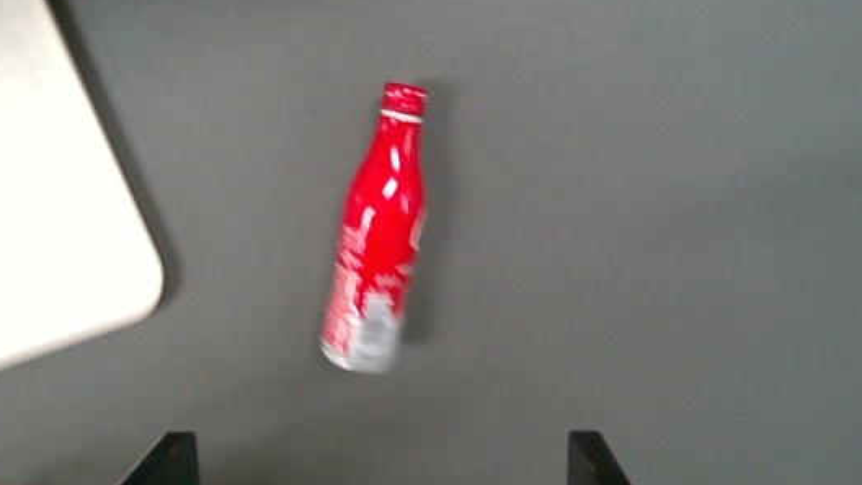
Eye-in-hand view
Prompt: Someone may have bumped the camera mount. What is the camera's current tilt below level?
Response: approx. 77°

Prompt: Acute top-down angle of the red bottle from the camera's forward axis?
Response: approx. 12°

